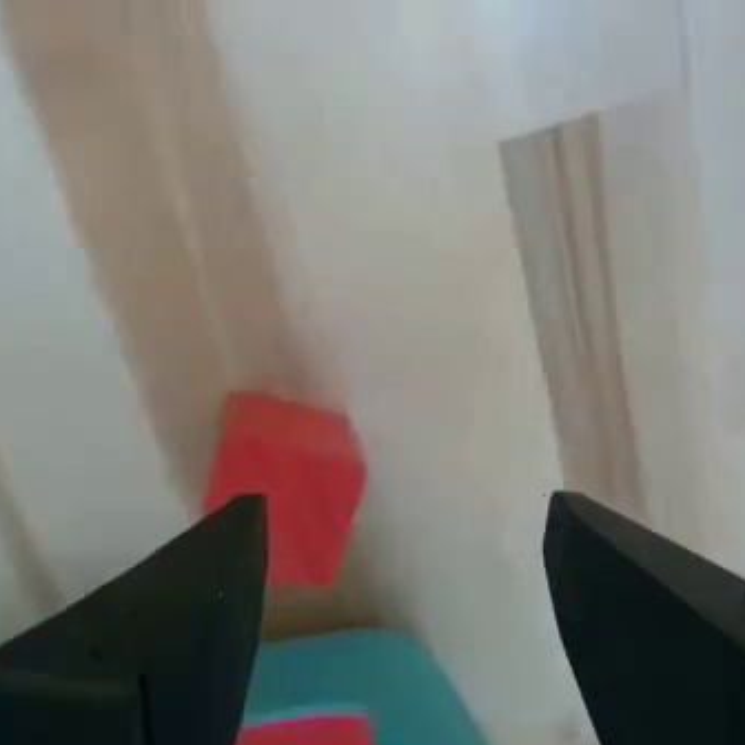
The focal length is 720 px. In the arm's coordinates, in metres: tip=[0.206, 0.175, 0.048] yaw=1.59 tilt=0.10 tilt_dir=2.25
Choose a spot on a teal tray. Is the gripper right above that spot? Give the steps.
Teal tray: at (397, 688)
Going straight down, the gripper lands at: (368, 400)
Offset right in the picture ~ 0.005 m
Offset up in the picture ~ -0.061 m
Picture right, in the arm's axes = (cos(yaw), sin(yaw)) = (cos(1.59), sin(1.59)) = (-0.019, 1.000)
Picture up, in the arm's axes = (-sin(yaw), cos(yaw)) = (-1.000, -0.019)
Move = offset right * picture right + offset up * picture up = 0.005 * (-0.019, 1.000) + (-0.061) * (-1.000, -0.019) = (0.061, 0.006) m
New position = tip + move = (0.206, 0.175) + (0.061, 0.006) = (0.267, 0.181) m
Length of the move = sqrt(0.061**2 + 0.006**2) = 0.061 m
Lined up (within 0.02 m)? 0.061 >= 0.02, so no
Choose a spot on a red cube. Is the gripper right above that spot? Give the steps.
Red cube: at (284, 488)
Going straight down, the gripper lands at: (368, 400)
Offset right in the picture ~ -0.020 m
Offset up in the picture ~ -0.013 m
Picture right, in the arm's axes = (cos(yaw), sin(yaw)) = (cos(1.59), sin(1.59)) = (-0.019, 1.000)
Picture up, in the arm's axes = (-sin(yaw), cos(yaw)) = (-1.000, -0.019)
Move = offset right * picture right + offset up * picture up = -0.020 * (-0.019, 1.000) + (-0.013) * (-1.000, -0.019) = (0.013, -0.020) m
New position = tip + move = (0.206, 0.175) + (0.013, -0.020) = (0.219, 0.155) m
Length of the move = sqrt(0.013**2 + (-0.020)**2) = 0.024 m
Lined up (within 0.02 m)? 0.024 >= 0.02, so no
